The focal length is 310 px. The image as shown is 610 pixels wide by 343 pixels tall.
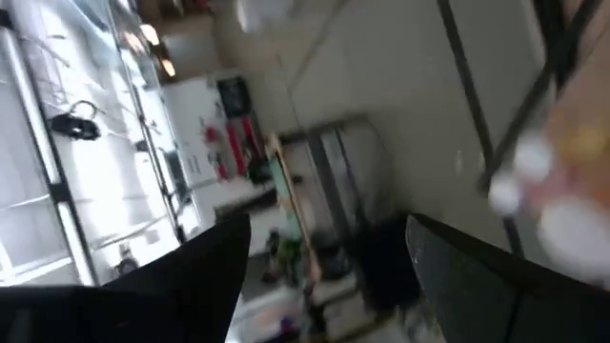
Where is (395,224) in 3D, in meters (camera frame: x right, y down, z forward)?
(0.663, 0.377, 2.317)

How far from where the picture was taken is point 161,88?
15.531ft

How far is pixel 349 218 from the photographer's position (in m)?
2.667

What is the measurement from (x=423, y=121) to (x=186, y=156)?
3.847 meters

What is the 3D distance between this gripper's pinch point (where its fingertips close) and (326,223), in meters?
2.632

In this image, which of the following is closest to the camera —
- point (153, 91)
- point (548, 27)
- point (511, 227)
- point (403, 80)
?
point (548, 27)

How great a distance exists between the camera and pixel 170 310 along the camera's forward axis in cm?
5.3

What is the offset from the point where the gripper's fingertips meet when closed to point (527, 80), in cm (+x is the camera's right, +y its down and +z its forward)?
(86.2, -39.0, 109.6)

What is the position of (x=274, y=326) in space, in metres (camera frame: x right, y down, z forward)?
(-0.313, 1.491, 3.009)

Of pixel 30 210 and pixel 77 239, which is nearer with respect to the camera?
pixel 77 239

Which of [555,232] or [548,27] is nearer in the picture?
[555,232]

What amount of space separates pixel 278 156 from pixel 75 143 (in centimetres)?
282.1

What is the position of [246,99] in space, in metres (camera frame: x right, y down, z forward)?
(-0.958, -1.183, 4.881)

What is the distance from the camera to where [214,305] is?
0.241 ft

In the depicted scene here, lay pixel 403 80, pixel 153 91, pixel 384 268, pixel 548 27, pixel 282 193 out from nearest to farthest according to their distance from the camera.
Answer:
1. pixel 548 27
2. pixel 403 80
3. pixel 384 268
4. pixel 282 193
5. pixel 153 91

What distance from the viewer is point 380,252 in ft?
7.356

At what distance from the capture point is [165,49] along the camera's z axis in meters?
4.697

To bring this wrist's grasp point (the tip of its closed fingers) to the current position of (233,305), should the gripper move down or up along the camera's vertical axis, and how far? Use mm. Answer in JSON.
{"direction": "down", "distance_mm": 18}

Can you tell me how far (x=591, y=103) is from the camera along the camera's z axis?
21.8cm

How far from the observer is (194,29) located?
15.552 feet

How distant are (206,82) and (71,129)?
1977 millimetres

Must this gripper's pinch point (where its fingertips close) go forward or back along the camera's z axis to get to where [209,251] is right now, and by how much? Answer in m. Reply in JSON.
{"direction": "back", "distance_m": 0.036}

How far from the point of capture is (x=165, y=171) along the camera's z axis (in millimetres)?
4710

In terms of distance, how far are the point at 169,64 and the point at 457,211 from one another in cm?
460.5

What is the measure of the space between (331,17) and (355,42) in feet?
1.438

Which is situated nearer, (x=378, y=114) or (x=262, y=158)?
(x=378, y=114)

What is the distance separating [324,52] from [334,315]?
2509mm
